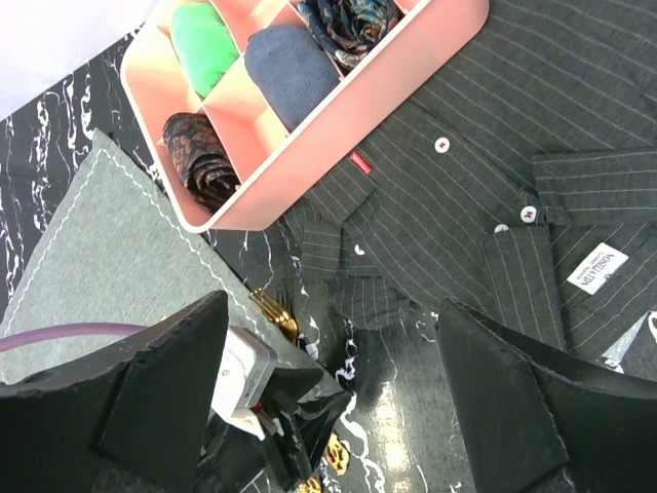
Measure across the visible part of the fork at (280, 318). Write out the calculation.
True size ~ 7.0 cm
Endpoints: (254, 291), (297, 335)
Size in the image = sqrt((297 - 254)**2 + (335 - 291)**2) = 62 px
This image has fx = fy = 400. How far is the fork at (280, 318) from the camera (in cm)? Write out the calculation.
Distance = focal length * true size / size in the image = 400 * 7.0 / 62 = 45.2 cm
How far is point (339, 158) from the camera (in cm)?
35.6
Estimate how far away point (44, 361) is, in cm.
62.9
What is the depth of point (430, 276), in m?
0.326
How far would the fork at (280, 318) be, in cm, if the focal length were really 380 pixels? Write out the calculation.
Distance = focal length * true size / size in the image = 380 * 7.0 / 62 = 42.9 cm
